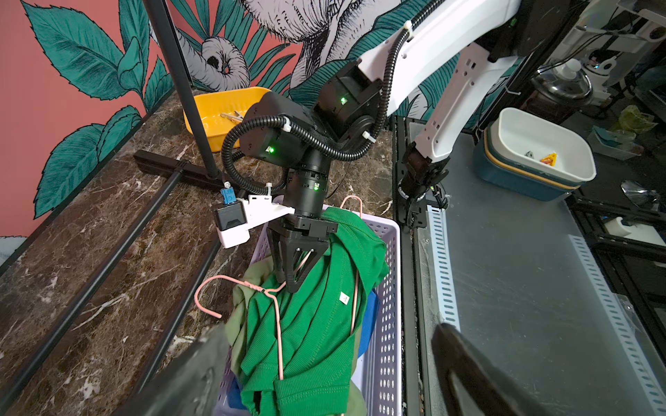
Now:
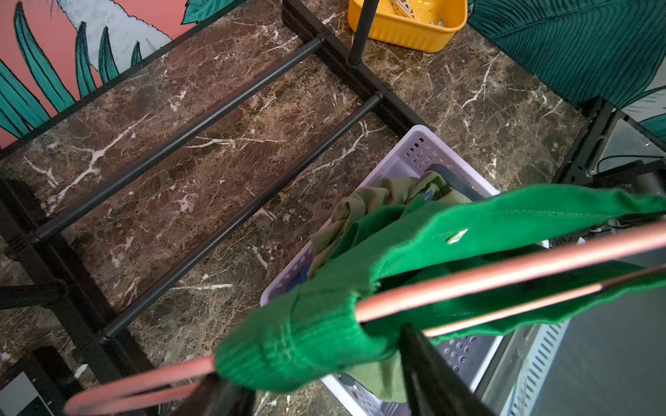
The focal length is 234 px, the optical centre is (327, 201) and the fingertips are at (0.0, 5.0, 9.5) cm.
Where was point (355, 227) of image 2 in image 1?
[255, 302]
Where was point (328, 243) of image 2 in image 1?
[240, 327]
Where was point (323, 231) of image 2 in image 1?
[232, 319]
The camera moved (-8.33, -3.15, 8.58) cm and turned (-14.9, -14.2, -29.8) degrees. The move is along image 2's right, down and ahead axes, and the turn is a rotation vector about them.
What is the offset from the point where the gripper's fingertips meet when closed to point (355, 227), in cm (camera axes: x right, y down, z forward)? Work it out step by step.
In image 1: (255, 302)
Lens distortion: small
Corrected for the turn = (255, 302) rotated by (14.9, 14.2, 29.8) degrees = (294, 205)
Disparity in x = 294 − 355 = -61 px
Pixels from centre = 294 − 327 = -33 px
Depth = (focal length × move right − pixels from centre × move ahead) ÷ disparity = (234 × (-8.33) − (-33) × 8.58) ÷ (-61) = (-1949.22 − (-283.14)) ÷ (-61) = -1666.08 ÷ (-61) = 27.3 cm
Right of the camera ≈ 3.3 cm
Down from the camera ≈ 2.8 cm
From the fingertips = (right, down, depth) − fingertips = (3.3, 2.8, 27.3) − (0.0, 5.0, 9.5) = (3.3, -2.2, 17.8) cm
Between the fingers? no
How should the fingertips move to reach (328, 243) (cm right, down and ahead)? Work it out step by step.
In image 1: (240, 327)
Lens distortion: small
Corrected for the turn = (240, 327) rotated by (14.9, 14.2, 29.8) degrees = (275, 217)
Disparity in x = 275 − 328 = -53 px
Pixels from centre = 275 − 327 = -52 px
Depth = (focal length × move right − pixels from centre × move ahead) ÷ disparity = (234 × (-8.33) − (-52) × 8.58) ÷ (-53) = (-1949.22 − (-446.16)) ÷ (-53) = -1503.06 ÷ (-53) = 28.4 cm
Right of the camera ≈ 0.2 cm
Down from the camera ≈ 4.7 cm
From the fingertips = (right, down, depth) − fingertips = (0.2, 4.7, 28.4) − (0.0, 5.0, 9.5) = (0.2, -0.3, 18.9) cm
Between the fingers? no
